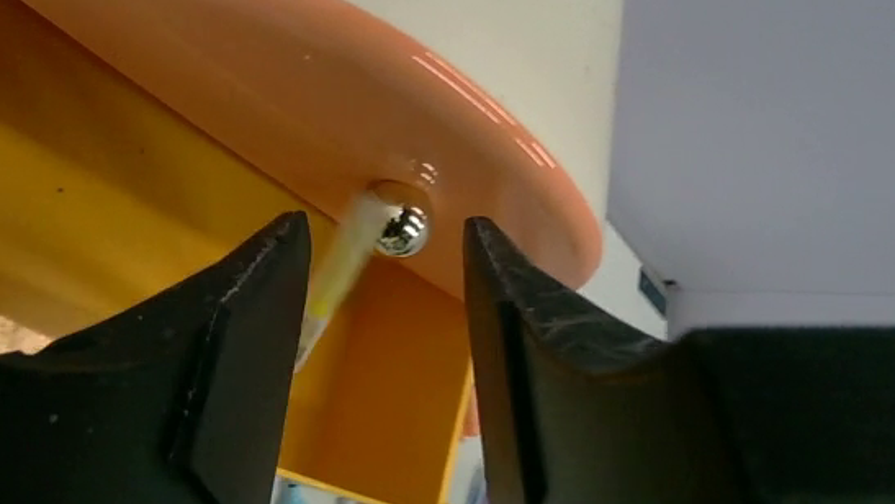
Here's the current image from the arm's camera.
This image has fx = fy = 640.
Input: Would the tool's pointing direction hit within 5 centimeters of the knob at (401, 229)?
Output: yep
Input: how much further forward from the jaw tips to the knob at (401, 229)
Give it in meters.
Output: approximately 0.014 meters
